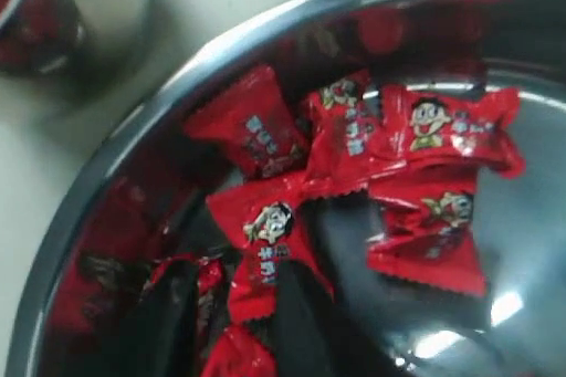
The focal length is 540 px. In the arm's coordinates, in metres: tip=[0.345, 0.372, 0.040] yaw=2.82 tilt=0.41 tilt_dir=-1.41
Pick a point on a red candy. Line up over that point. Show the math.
Red candy: pixel (249, 121)
Where the gripper would land: (258, 271)
Offset right in the picture ≈ -0.003 m
Offset up in the picture ≈ 0.041 m
Picture right, in the arm's axes = (cos(yaw), sin(yaw)) = (cos(2.82), sin(2.82)) = (-0.949, 0.316)
Picture up, in the arm's axes = (-sin(yaw), cos(yaw)) = (-0.316, -0.949)
Move = offset right × picture right + offset up × picture up = -0.003 × (-0.949, 0.316) + 0.041 × (-0.316, -0.949) = (-0.010, -0.040) m
Goal = tip + move = (0.345, 0.372) + (-0.010, -0.040) = (0.335, 0.332) m
Distance to move = √((-0.010)² + (-0.040)²) = 0.041 m
Lined up already (within 0.02 m)? 0.041 ≥ 0.02, so no
